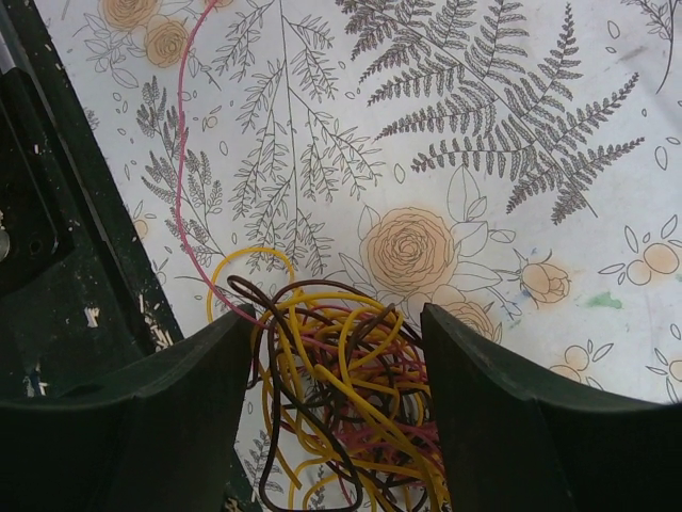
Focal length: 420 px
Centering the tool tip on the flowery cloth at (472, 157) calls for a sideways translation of 6 centimeters to the right.
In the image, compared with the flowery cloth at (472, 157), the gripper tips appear lower.
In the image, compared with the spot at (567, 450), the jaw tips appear higher.
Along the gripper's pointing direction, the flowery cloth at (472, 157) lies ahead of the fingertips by 7 centimeters.
